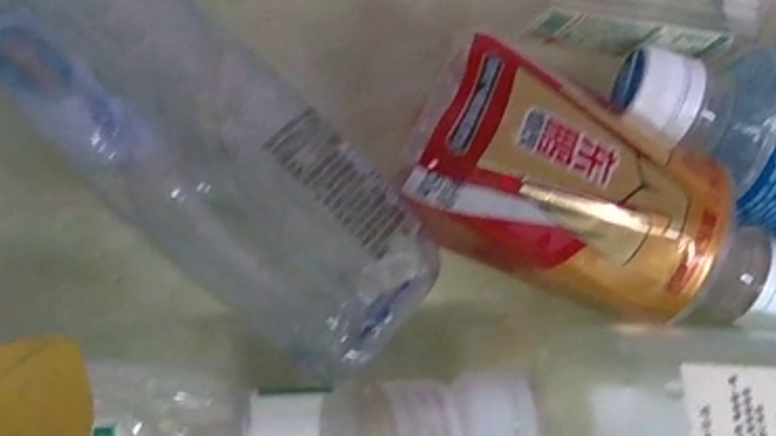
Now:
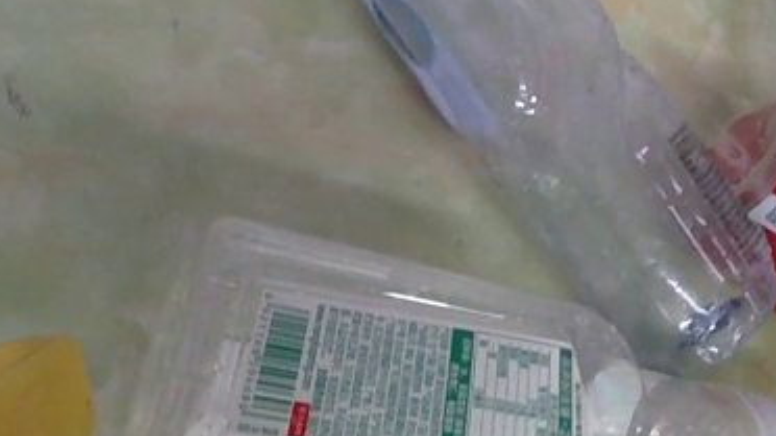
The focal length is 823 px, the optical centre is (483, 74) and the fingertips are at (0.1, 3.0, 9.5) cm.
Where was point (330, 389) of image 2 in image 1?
out of view
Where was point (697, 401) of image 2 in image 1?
[319, 420]
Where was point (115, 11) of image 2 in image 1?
out of view
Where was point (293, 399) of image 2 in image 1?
out of view
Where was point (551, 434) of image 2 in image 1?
out of view
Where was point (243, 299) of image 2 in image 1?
out of view
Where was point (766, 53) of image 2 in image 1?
out of view
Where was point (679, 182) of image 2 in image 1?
[283, 191]
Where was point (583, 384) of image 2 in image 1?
out of view
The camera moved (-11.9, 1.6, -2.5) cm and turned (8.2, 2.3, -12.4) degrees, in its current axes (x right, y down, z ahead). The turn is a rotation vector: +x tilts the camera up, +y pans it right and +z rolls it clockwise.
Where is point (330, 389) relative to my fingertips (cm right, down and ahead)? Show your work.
Same point in image 1: out of view, so can't triangulate
Estimated depth ~ 15.1 cm
Right of the camera = (x - centre x) * depth / focal length = (330 - 483) * 15.1 / 823 = -2.8 cm
Down from the camera = (y - centre y) * depth / focal length = (389 - 74) * 15.1 / 823 = 5.8 cm
Offset = (right, down, depth) - fingertips = (-2.8, 5.8, 15.1) - (0.1, 3.0, 9.5) = (-2.9, 2.8, 5.6) cm
Would closing now pinch that exact spot? no
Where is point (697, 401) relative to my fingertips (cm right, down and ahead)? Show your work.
Same point in image 1: (319, 420)
Lens distortion: small
With the camera's turn undone = (319, 420) rotated by (-8.2, -2.3, 12.4) degrees = (181, 520)
Disparity in x = 181 - 697 = -516 px
Pixels from centre = 181 - 483 = -302 px
Depth = (focal length * move right - pixels from centre * move ahead) / disparity = (823 * (-11.9) - (-302) * (-2.5)) / (-516) = (-9793.7 - 755) / (-516) = -10548.7 / (-516) = 20.4 cm
Right of the camera = (x - centre x) * depth / focal length = (697 - 483) * 20.4 / 823 = 5.3 cm
Down from the camera = (y - centre y) * depth / focal length = (401 - 74) * 20.4 / 823 = 8.1 cm
Offset = (right, down, depth) - fingertips = (5.3, 8.1, 20.4) - (0.1, 3.0, 9.5) = (5.2, 5.1, 10.9) cm
Would closing now pinch that exact spot? no
